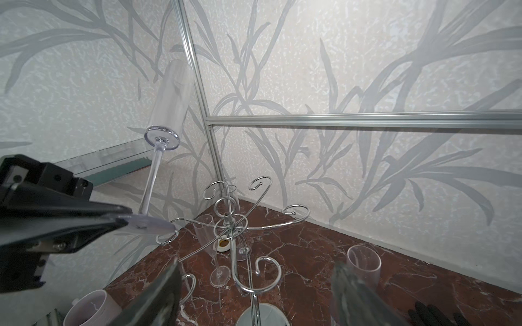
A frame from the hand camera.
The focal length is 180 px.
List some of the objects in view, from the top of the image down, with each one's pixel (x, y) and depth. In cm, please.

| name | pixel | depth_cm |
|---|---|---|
| clear drinking glass | [164, 131] | 23.2 |
| clear drinking glass | [363, 261] | 35.4 |
| white mug | [97, 308] | 50.8 |

